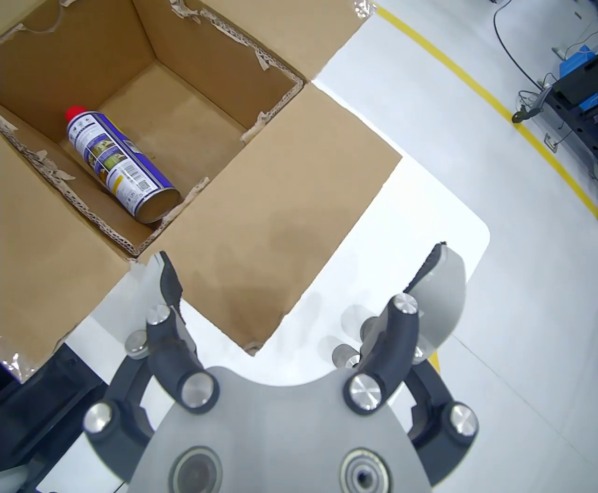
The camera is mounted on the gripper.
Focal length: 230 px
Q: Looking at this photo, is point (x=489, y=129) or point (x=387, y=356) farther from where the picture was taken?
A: Point (x=489, y=129).
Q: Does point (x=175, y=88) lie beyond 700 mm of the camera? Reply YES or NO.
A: NO.
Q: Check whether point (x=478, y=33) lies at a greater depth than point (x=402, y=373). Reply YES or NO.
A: YES.
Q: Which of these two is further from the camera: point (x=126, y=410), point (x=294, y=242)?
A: Point (x=294, y=242).
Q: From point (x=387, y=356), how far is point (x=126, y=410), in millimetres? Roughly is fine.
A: 83 mm.
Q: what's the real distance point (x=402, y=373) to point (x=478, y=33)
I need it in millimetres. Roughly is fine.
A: 2451 mm.
